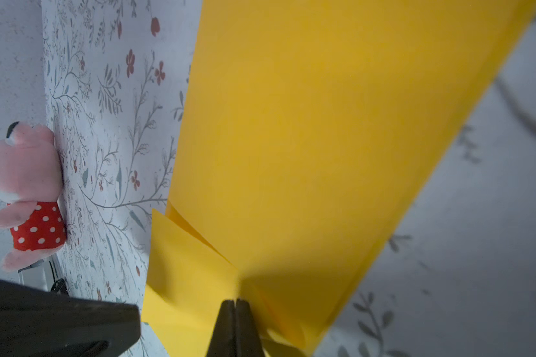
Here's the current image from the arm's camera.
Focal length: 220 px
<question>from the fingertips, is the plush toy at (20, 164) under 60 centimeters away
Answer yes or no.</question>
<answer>yes</answer>
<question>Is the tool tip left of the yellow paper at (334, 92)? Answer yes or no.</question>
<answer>yes</answer>
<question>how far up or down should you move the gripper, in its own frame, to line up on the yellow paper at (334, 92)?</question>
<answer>up: 8.3 centimeters</answer>
